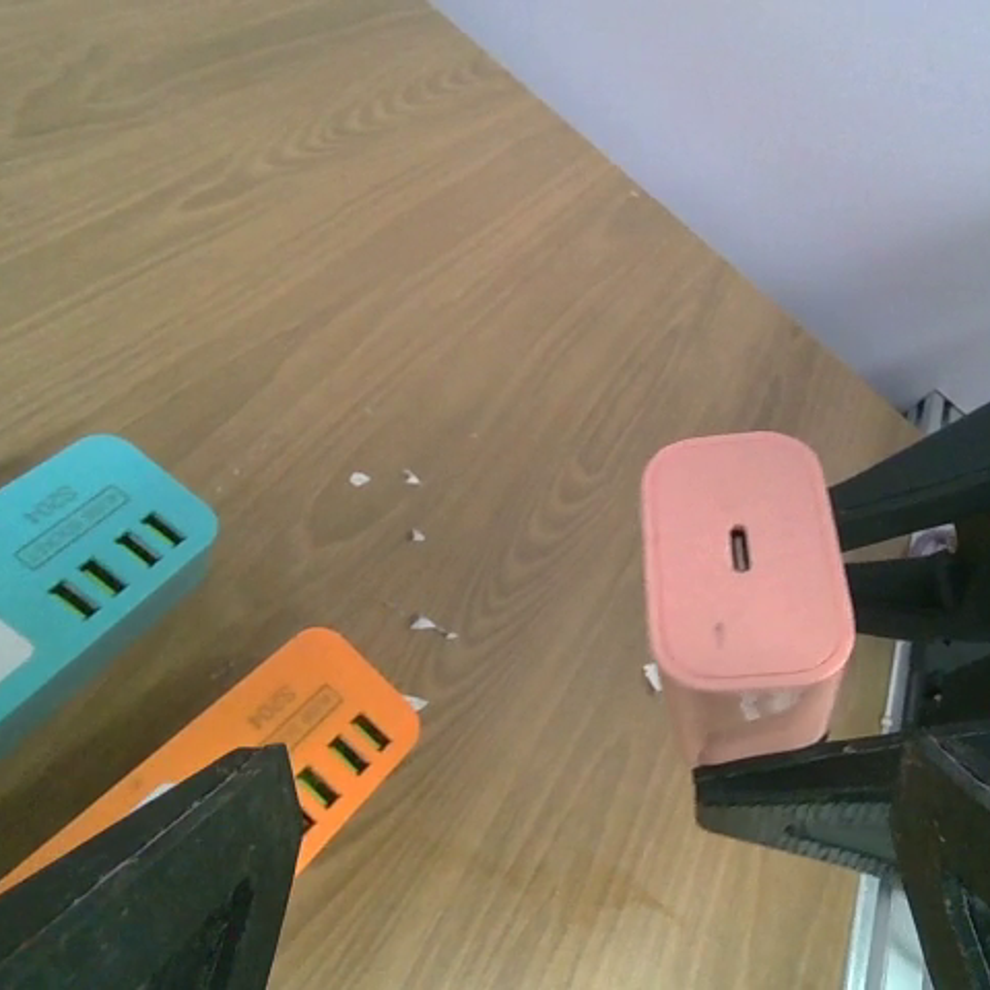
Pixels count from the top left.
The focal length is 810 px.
how far is the hand from the teal power strip @ (67, 562) at the finger tips
Options: 16.0 inches | 3.5 inches | 7.4 inches
7.4 inches
Estimate how far the orange power strip @ (314, 700) sits to the left or right of the gripper tips.
Options: 3.2 inches to the right | 3.2 inches to the left
3.2 inches to the left
Along the line the hand is pointing, how far ahead of the fingertips does the orange power strip @ (314, 700) lie?
Options: 8.7 inches | 4.5 inches | 31.6 inches | 16.5 inches
4.5 inches
